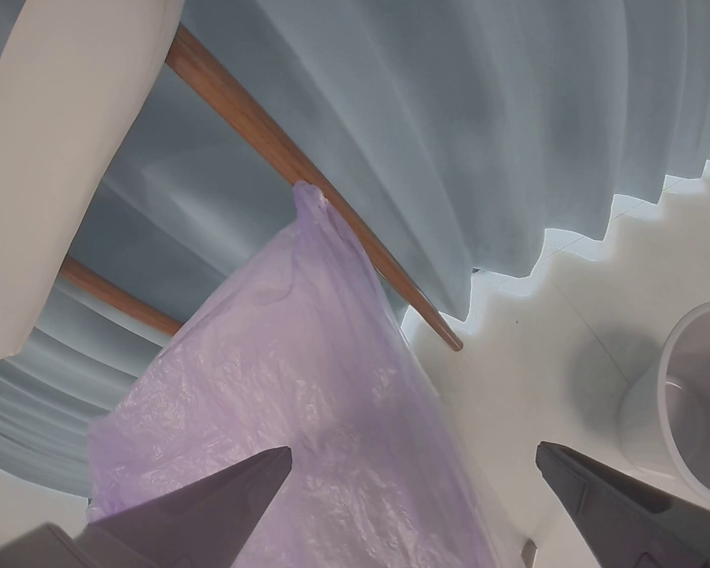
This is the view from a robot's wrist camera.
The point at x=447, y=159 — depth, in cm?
Roughly 42.0 cm from the viewpoint.
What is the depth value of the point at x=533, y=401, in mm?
I'd say 389 mm.
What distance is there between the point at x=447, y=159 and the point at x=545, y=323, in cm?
That's roughly 37.7 cm.
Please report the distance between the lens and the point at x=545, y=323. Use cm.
Somewhere near 45.1 cm.
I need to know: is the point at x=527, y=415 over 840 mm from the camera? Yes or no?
No
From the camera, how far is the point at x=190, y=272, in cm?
Depth: 40.8 cm.
